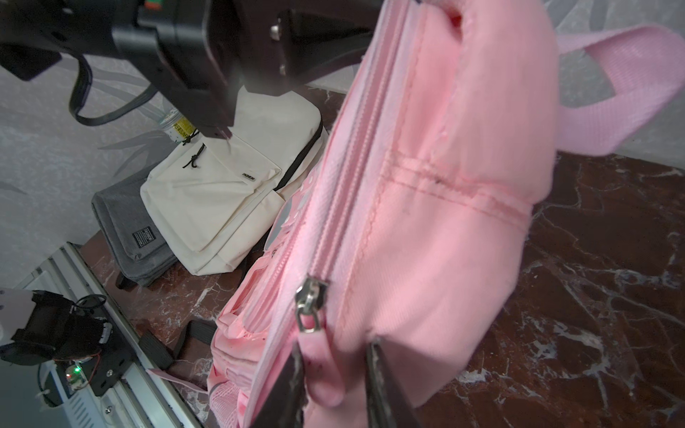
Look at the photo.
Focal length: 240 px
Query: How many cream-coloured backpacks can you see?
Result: I can see one cream-coloured backpack.
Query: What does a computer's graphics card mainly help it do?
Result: A graphics card mainly helps a computer create and display images and video.
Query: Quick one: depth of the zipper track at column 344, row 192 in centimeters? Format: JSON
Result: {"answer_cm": 8.0}
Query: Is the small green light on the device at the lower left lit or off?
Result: The small green light is lit.
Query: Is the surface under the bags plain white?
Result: No, it is a dark reddish-brown surface with pale marble-like veins.
